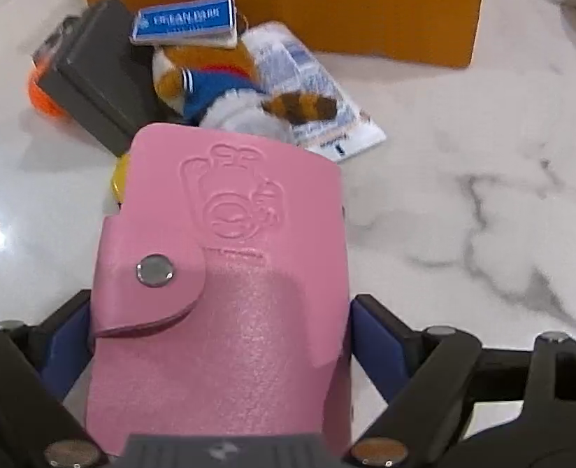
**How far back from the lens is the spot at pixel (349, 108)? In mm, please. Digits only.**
302

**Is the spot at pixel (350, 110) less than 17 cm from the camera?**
No

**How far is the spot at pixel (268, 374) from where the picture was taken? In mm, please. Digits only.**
115

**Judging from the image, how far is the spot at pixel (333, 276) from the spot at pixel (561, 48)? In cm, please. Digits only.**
32.1

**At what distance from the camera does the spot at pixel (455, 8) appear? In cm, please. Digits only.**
29.4

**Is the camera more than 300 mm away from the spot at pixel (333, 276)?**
No

